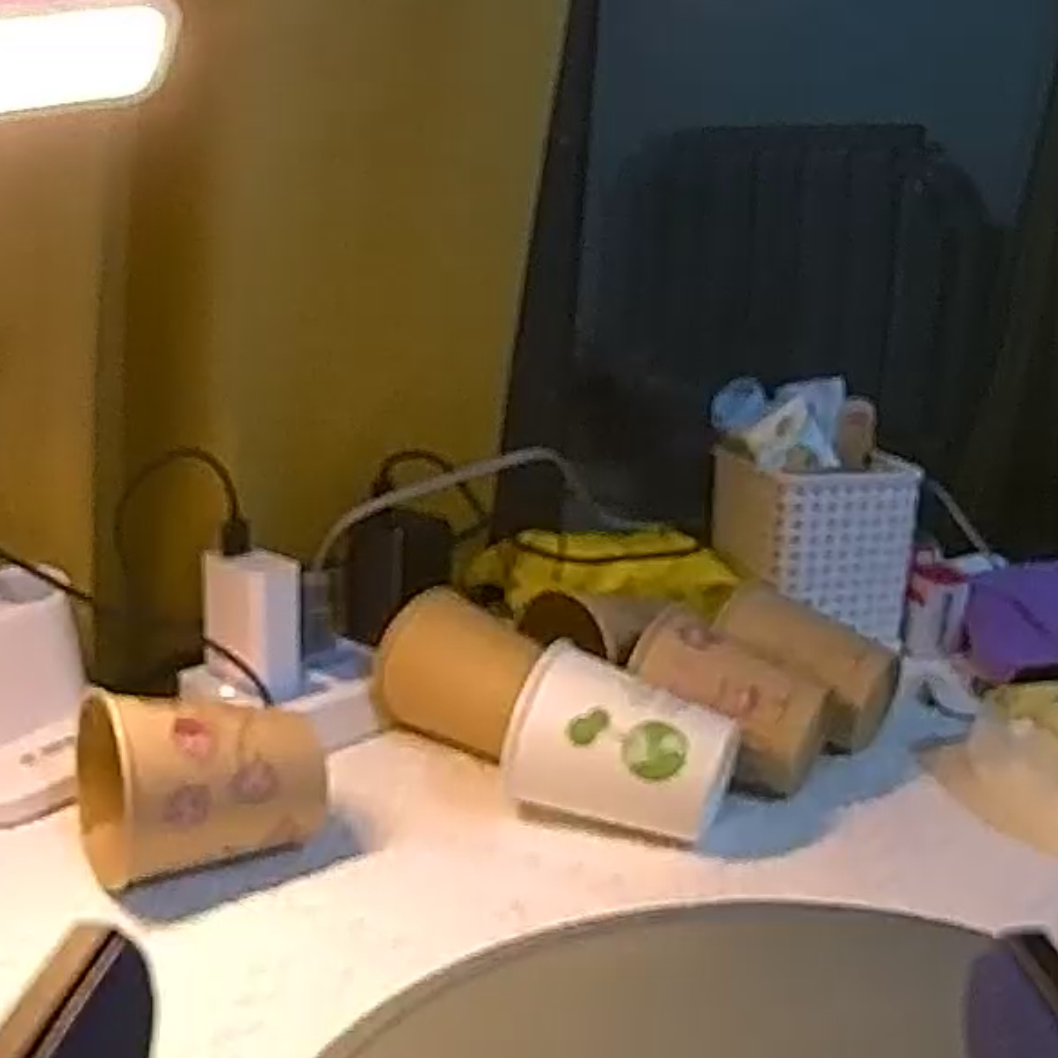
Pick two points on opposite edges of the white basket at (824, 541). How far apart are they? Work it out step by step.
Actual size ≈ 12.2 cm
Edge pixels: (712, 531), (911, 553)
Size in the image = sqrt((911 - 712)^2 + (553 - 531)^2) = 200 px
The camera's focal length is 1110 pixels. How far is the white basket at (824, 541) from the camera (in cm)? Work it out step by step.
Depth = focal length * actual size / size in the image = 1110 * 12.2 / 200 = 67.7 cm
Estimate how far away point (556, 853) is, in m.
0.451
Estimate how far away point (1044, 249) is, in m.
1.069
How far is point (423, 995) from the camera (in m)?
0.352
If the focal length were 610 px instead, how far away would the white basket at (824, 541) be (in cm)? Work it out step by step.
Depth = focal length * actual size / size in the image = 610 * 12.2 / 200 = 37.2 cm
